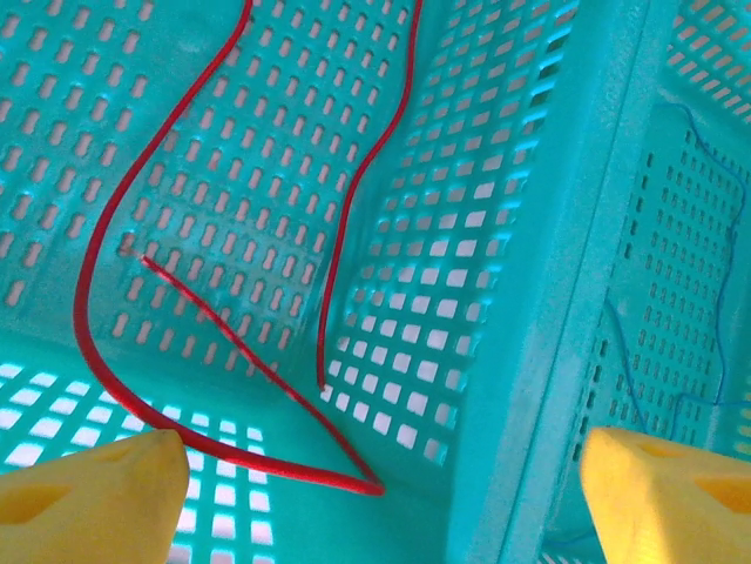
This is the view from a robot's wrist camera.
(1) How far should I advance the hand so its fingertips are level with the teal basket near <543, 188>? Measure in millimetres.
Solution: 64
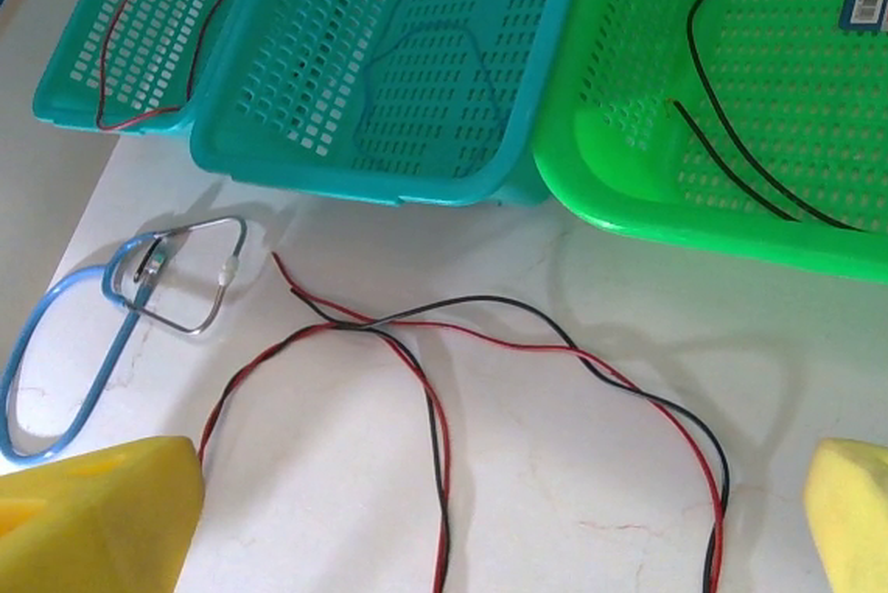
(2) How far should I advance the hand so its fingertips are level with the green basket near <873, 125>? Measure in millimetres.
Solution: 235
